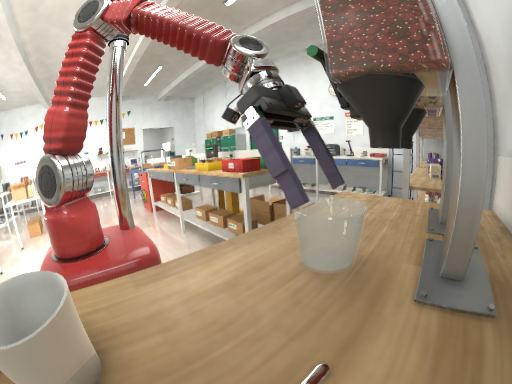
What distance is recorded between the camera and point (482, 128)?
134 millimetres

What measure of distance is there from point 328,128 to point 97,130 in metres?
6.897

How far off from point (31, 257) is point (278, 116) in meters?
3.549

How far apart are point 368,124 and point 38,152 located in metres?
7.979

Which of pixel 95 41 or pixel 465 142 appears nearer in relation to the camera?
pixel 465 142

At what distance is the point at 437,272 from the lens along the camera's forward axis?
20.6 centimetres

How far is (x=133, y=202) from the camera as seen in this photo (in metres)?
4.784

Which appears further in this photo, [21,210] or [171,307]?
[21,210]

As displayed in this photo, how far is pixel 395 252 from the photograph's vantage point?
29.4cm

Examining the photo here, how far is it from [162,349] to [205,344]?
1.70 inches

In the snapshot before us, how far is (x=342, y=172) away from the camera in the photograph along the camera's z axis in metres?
4.116

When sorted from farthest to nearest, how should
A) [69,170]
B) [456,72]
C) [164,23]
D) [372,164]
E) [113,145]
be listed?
[372,164] → [113,145] → [69,170] → [164,23] → [456,72]

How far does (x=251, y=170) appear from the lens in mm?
1656

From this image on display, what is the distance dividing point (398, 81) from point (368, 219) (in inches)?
13.73

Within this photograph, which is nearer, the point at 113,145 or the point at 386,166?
the point at 113,145

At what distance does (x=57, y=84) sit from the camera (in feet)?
0.932

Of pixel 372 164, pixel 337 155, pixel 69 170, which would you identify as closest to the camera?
pixel 69 170

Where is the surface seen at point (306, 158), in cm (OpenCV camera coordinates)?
(98.1, -65.1, 401.3)

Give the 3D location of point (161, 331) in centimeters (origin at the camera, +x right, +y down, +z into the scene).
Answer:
(-9.9, 14.6, 17.3)

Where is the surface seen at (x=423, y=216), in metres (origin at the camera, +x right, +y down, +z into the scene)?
(0.432, 0.063, 0.427)

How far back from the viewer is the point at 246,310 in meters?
0.212

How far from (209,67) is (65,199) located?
577.3 cm

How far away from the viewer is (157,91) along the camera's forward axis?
20.533 ft
